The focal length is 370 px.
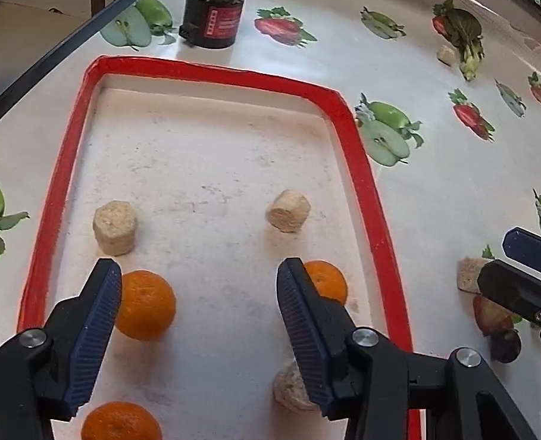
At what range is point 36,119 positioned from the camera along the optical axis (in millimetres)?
209

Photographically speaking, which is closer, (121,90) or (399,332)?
(399,332)

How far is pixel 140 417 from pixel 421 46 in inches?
22.51

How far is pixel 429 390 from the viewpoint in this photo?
7.7 cm

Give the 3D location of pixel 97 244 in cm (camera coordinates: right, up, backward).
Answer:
(-9.5, -1.5, -18.7)

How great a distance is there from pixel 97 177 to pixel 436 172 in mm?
298

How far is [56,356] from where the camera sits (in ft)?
0.229

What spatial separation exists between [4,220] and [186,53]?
22.8 centimetres

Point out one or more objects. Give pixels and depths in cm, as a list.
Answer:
- scuffed matt tray (217, 151): 25.9 cm
- red tray (372, 201): 25.2 cm

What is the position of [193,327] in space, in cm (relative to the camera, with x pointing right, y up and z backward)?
(-4.0, -6.0, -19.3)

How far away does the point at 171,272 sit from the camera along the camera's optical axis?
0.670 feet

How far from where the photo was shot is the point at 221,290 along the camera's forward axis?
8.24 inches

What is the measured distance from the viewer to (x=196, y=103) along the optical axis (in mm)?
276

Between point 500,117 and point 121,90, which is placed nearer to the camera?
point 121,90

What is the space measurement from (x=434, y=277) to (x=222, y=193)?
0.580 ft

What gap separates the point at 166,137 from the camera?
0.821 ft

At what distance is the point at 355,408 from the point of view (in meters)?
0.073

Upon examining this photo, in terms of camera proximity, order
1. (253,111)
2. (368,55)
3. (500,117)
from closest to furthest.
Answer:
(253,111)
(368,55)
(500,117)
